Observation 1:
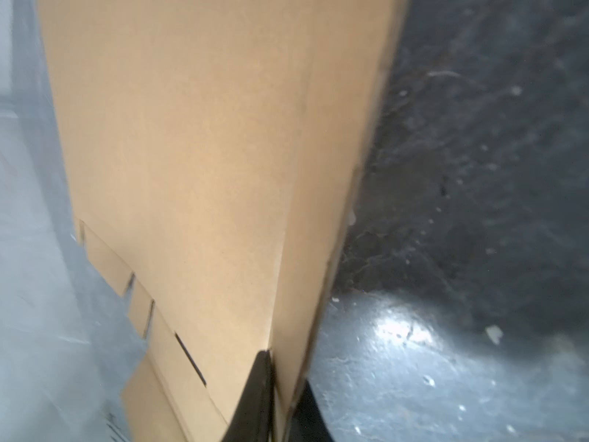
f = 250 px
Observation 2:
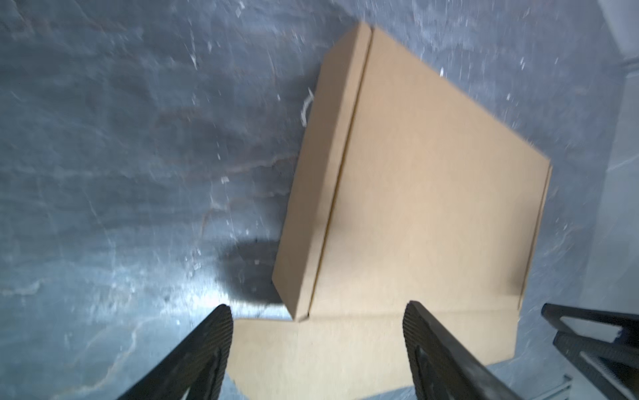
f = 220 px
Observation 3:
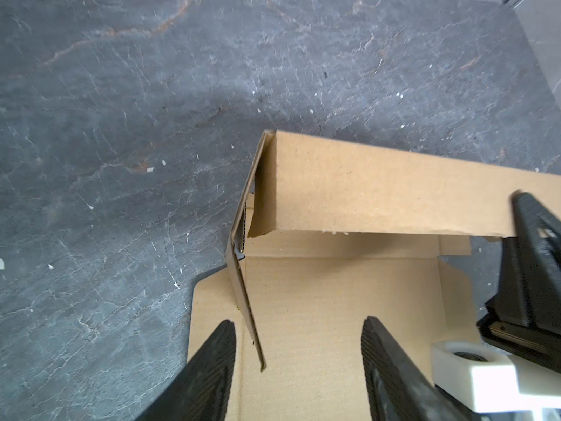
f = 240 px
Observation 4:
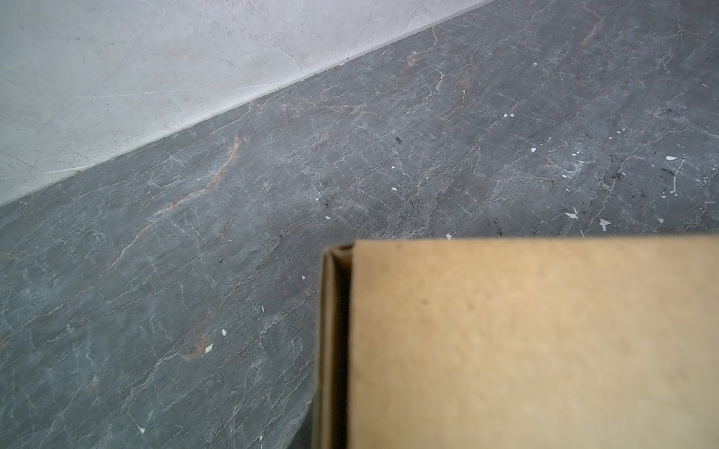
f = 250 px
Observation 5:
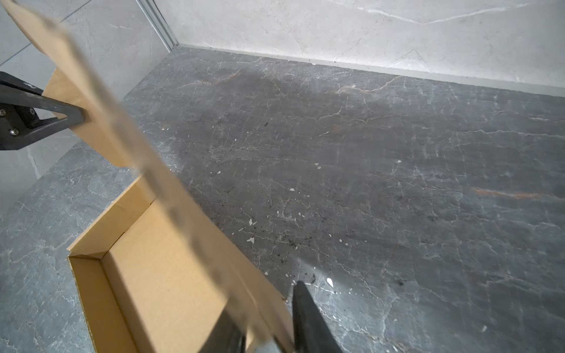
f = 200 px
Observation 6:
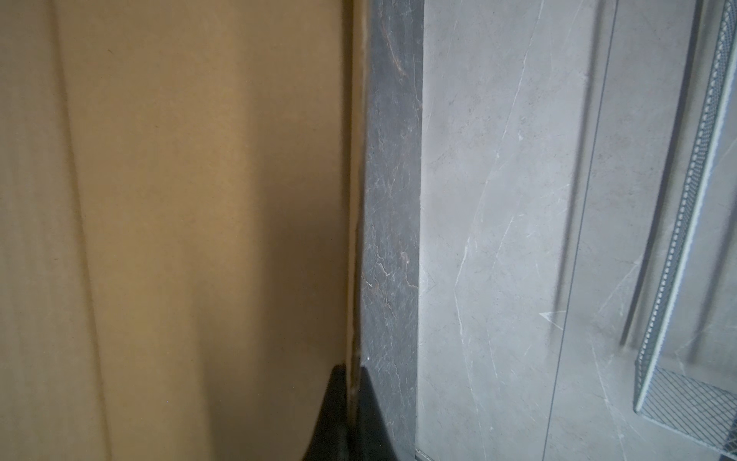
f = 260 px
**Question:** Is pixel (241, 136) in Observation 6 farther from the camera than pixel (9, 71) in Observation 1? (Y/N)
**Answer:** N

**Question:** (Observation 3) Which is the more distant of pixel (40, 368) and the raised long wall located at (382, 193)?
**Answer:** Pixel (40, 368)

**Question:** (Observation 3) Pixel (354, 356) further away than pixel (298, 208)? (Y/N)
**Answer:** Y

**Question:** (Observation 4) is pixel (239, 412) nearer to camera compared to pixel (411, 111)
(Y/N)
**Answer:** Y

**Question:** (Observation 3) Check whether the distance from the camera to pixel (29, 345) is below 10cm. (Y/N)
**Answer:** N

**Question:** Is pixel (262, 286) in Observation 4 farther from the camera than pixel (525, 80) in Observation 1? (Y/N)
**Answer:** Y

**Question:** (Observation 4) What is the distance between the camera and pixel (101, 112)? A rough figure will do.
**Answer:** About 30cm

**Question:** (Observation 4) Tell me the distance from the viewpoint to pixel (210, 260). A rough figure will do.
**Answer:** About 23cm

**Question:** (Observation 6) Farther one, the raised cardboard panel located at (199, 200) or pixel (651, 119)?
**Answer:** Pixel (651, 119)

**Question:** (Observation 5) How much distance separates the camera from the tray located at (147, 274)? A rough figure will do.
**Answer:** About 28cm

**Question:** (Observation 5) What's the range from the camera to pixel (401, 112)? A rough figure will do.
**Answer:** About 31cm

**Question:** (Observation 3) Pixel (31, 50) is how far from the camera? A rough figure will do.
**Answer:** About 25cm

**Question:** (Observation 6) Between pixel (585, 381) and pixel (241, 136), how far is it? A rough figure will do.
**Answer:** About 57cm

